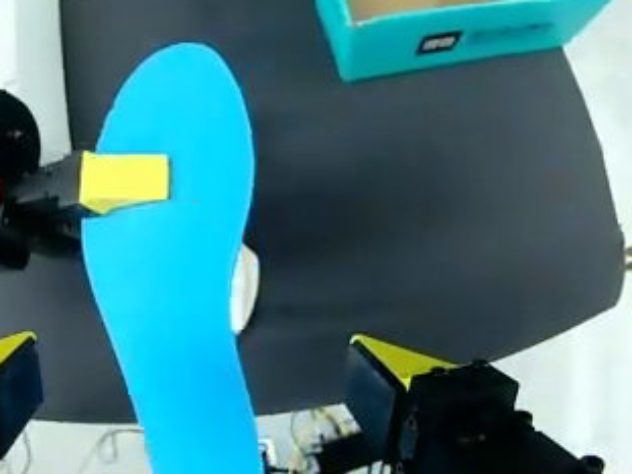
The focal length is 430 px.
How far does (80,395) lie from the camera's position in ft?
1.767

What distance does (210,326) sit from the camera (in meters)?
0.187

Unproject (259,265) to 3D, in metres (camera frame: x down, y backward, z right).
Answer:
(0.036, -0.547, -0.072)

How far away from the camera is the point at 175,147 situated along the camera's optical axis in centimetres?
19.3

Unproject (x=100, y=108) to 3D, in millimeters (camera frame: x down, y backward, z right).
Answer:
(-188, -553, -311)

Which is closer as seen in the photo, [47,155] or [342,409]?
[47,155]

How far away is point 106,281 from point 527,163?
562 mm

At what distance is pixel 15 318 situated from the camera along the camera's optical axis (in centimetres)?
54.1

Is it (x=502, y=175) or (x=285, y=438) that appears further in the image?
(x=285, y=438)

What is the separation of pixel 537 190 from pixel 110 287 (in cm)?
56.4

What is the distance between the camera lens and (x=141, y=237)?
0.187m

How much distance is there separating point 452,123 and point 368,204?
0.537 ft

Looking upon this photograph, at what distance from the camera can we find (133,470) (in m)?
1.272

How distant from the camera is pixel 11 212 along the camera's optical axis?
178mm

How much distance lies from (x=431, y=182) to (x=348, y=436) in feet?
2.886

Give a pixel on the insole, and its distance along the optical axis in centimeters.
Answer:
[173,281], 18.6 centimeters

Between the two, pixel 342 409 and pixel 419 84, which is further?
pixel 342 409

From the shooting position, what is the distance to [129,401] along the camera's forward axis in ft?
1.770
